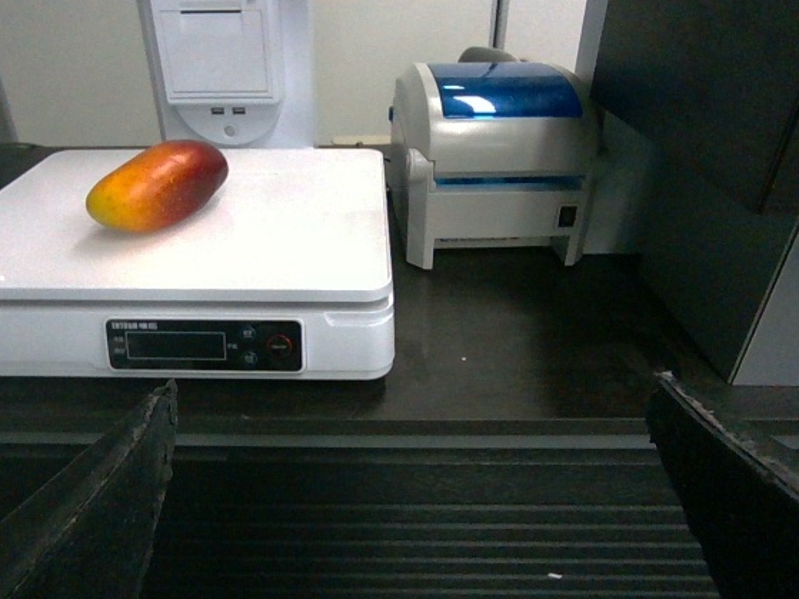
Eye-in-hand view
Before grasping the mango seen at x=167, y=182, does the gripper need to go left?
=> yep
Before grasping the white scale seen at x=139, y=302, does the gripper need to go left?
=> yep
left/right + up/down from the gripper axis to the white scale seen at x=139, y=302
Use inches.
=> left: 6.0, down: 5.4
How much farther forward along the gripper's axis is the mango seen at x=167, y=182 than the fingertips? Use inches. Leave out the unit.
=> 12.8
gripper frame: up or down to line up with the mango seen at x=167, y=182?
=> down
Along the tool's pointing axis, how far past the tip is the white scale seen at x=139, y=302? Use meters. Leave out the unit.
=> 0.241
